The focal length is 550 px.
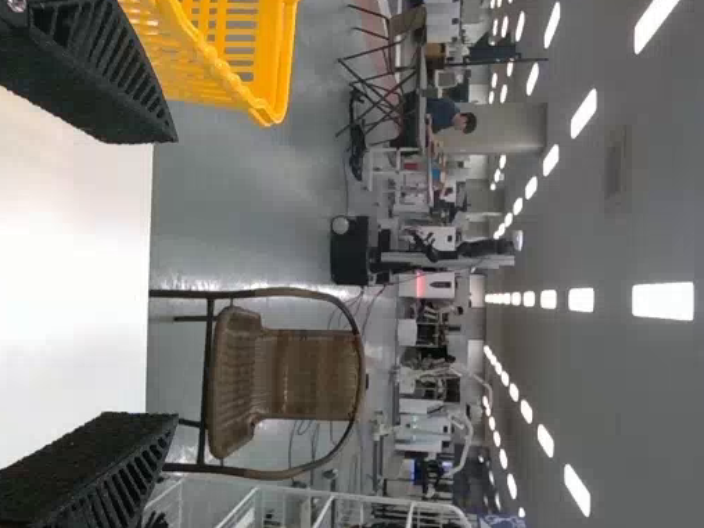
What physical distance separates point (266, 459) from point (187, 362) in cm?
134.6

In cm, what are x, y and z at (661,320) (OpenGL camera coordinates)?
(247.5, -45.7, -426.2)

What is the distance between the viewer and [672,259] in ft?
13.43

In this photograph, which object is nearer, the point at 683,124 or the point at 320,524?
the point at 320,524

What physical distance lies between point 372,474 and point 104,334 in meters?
7.26

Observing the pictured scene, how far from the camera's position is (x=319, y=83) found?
13.989ft

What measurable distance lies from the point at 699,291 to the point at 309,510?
3052 mm

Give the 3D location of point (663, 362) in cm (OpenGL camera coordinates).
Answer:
(246.4, -78.3, -421.4)

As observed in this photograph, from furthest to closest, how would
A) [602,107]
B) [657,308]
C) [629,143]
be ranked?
1. [602,107]
2. [629,143]
3. [657,308]

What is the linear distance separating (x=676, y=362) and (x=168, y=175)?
3799 mm

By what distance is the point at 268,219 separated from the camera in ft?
10.24

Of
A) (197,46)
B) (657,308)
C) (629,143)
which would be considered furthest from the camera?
(629,143)

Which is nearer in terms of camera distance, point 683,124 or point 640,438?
point 683,124

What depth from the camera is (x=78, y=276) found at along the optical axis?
20.54 inches

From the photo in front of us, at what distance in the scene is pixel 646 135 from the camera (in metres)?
4.66

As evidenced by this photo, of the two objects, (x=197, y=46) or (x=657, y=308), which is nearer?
(x=197, y=46)

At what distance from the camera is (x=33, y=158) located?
464 millimetres

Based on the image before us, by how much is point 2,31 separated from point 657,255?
4998 mm

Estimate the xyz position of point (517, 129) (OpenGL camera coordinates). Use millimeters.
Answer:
(2552, 2074, -8376)

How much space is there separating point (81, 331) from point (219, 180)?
80.40 inches

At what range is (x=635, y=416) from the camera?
15.585ft

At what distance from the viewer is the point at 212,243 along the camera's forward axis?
2.42 meters

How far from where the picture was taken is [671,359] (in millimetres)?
4072
